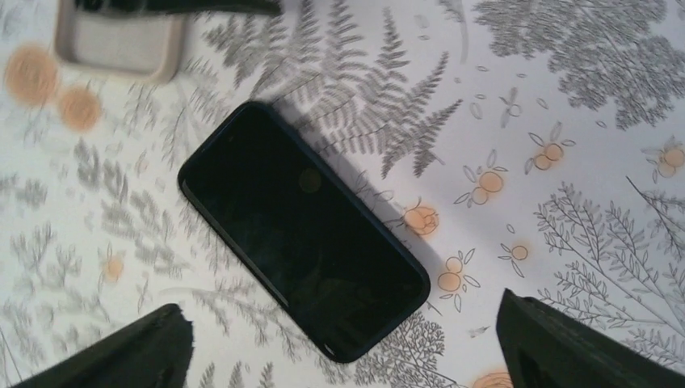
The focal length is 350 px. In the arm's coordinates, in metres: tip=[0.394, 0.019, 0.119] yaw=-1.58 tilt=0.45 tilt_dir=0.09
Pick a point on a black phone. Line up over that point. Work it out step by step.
Black phone: pixel (336, 268)
Spot straight below the gripper: (362, 257)
Gap right in the image ≈ -0.015 m
Gap up in the image ≈ -0.007 m
Image right, in the arm's axes = (cos(yaw), sin(yaw)) = (cos(-1.58), sin(-1.58)) = (-0.009, -1.000)
Image up, in the arm's axes = (-sin(yaw), cos(yaw)) = (1.000, -0.009)
Move = gap right × image right + gap up × image up = -0.015 × (-0.009, -1.000) + (-0.007) × (1.000, -0.009) = (-0.007, 0.015) m
Goal = tip + move = (0.394, 0.019) + (-0.007, 0.015) = (0.387, 0.034) m
Length of the move = √((-0.007)² + 0.015²) = 0.017 m
Lined up before the move (within 0.02 m)? 0.017 < 0.02, so yes
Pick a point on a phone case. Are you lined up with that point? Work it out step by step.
Phone case: pixel (127, 48)
Spot straight below the gripper: (362, 257)
Gap right in the image ≈ -0.147 m
Gap up in the image ≈ 0.130 m
Image right, in the arm's axes = (cos(yaw), sin(yaw)) = (cos(-1.58), sin(-1.58)) = (-0.009, -1.000)
Image up, in the arm's axes = (-sin(yaw), cos(yaw)) = (1.000, -0.009)
Move = gap right × image right + gap up × image up = -0.147 × (-0.009, -1.000) + 0.130 × (1.000, -0.009) = (0.131, 0.146) m
Goal = tip + move = (0.394, 0.019) + (0.131, 0.146) = (0.525, 0.165) m
Length of the move = √(0.131² + 0.146²) = 0.196 m
Lined up (within 0.02 m)? 0.196 ≥ 0.02, so no
